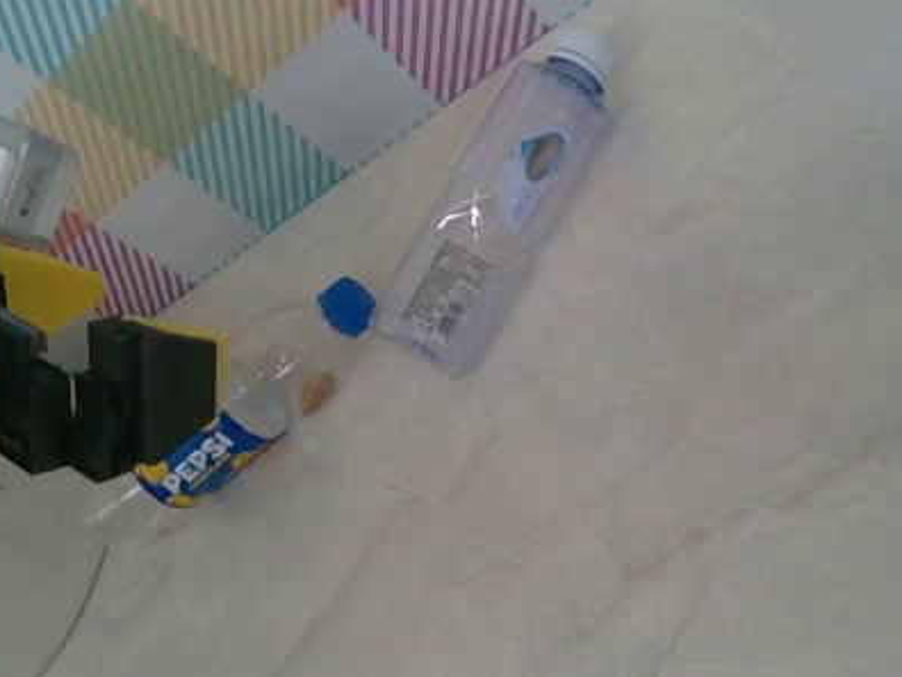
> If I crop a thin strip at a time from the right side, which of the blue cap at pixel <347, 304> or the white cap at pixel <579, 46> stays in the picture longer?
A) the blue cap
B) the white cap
A) the blue cap
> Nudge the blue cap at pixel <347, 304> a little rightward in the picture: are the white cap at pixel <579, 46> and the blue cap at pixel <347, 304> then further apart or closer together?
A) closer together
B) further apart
A) closer together
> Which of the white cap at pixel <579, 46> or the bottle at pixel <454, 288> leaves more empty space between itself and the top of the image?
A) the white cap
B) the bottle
B) the bottle
